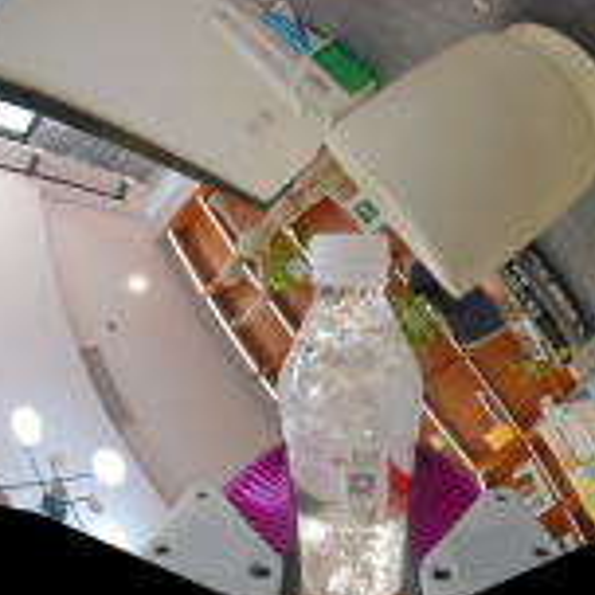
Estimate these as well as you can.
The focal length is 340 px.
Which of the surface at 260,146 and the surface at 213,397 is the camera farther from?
the surface at 213,397
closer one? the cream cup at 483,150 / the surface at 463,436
the cream cup at 483,150
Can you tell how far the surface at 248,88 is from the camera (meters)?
0.82 meters
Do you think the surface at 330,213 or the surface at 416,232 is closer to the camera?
the surface at 416,232
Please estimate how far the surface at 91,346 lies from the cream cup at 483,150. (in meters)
2.10 meters
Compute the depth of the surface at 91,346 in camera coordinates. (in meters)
1.72 meters
